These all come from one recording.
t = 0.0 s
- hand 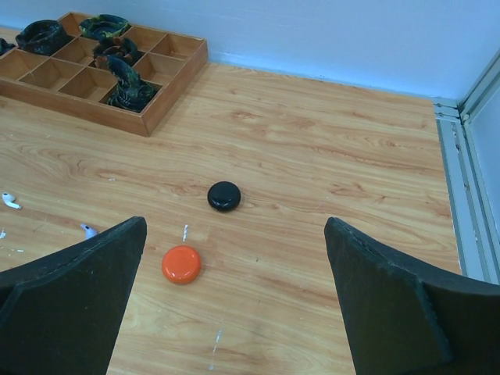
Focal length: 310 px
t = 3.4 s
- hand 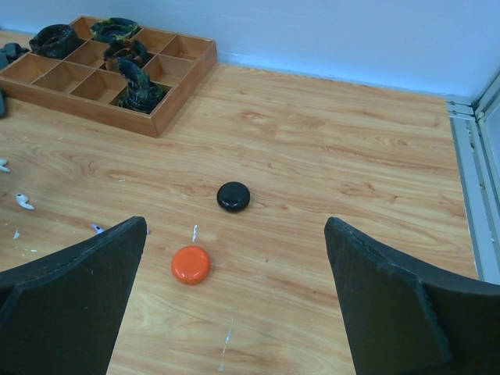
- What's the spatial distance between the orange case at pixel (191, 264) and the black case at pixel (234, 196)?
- Just about 4.5 inches.
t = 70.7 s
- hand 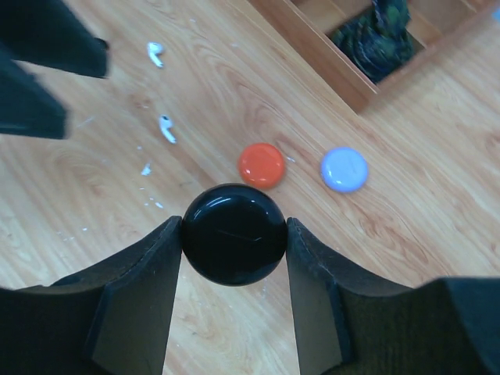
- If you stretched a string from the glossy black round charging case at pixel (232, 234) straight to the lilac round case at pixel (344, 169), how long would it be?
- I get 8.6 inches.
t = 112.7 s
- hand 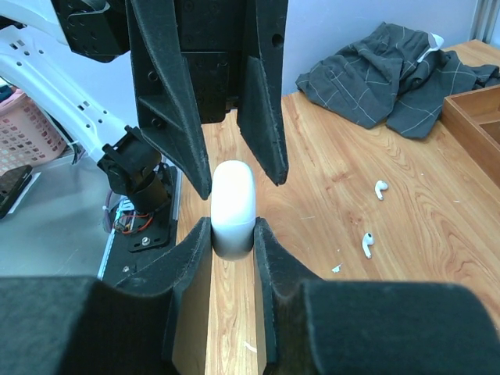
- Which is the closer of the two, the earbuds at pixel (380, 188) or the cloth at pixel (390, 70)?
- The earbuds sits closer.
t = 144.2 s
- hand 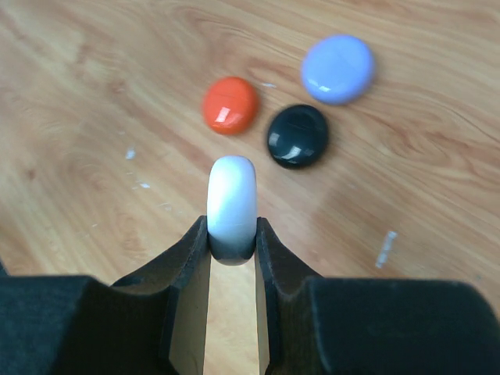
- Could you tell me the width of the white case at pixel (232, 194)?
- Around 0.8 inches across.
